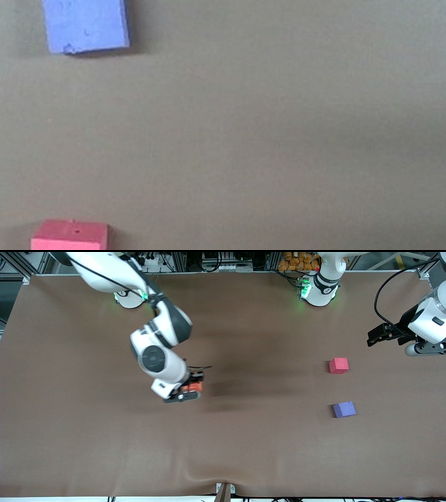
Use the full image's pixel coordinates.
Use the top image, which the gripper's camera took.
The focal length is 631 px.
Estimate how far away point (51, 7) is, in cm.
49.4
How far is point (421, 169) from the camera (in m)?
0.578
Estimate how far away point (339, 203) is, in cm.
58.7
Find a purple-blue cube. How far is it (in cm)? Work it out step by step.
Position in the image: (84, 13)
Endpoints: (44, 19), (127, 8)
Size in pixels = √((127 − 44)² + (19 − 8)²) = 84 px
True size ≈ 6.7 cm
Distance from the camera = focal length × true size ÷ size in pixels = 631 × 6.7 ÷ 84 = 50.3 cm
